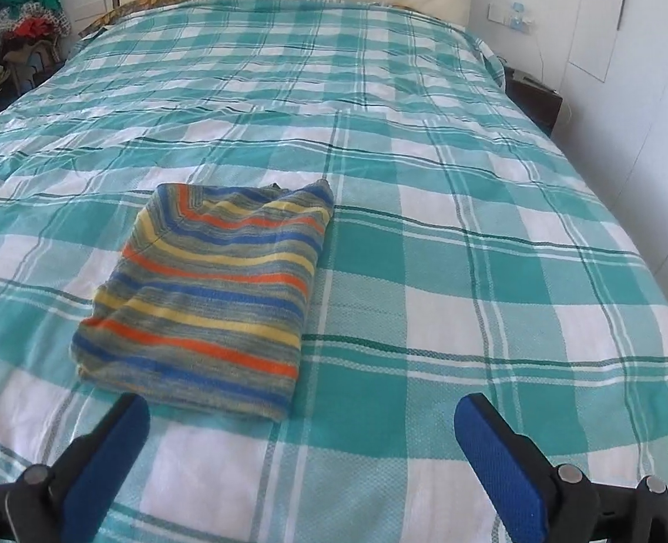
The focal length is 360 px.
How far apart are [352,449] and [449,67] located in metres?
1.22

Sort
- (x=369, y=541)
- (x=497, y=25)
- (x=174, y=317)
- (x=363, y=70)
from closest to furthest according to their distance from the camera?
(x=369, y=541)
(x=174, y=317)
(x=363, y=70)
(x=497, y=25)

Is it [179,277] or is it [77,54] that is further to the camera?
[77,54]

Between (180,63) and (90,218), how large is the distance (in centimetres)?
85.5

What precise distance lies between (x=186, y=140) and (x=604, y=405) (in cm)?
66.4

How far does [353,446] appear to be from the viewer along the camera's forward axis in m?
0.24

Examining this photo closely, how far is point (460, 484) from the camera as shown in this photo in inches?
8.65

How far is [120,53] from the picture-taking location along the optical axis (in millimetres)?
1036

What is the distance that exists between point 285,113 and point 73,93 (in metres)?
0.79

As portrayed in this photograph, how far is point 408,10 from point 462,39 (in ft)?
0.82

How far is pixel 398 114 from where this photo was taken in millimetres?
695

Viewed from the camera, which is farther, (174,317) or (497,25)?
(497,25)

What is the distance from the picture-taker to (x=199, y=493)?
0.20 m

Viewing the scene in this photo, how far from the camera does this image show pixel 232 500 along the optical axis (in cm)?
20.0

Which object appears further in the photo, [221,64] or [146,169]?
[221,64]

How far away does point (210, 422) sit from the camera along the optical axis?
233 mm

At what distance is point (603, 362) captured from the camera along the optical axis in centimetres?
29.5

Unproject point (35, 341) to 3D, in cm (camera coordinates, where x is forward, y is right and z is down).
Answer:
(25.3, -27.9, 6.3)

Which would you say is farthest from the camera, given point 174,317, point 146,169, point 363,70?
point 363,70

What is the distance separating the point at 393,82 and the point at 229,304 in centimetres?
81.6

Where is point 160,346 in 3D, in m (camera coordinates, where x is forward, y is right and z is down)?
(0.267, -0.140, 0.060)

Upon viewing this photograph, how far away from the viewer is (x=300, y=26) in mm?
1117

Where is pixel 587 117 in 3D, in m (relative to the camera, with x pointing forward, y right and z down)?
(1.368, 1.271, -0.775)
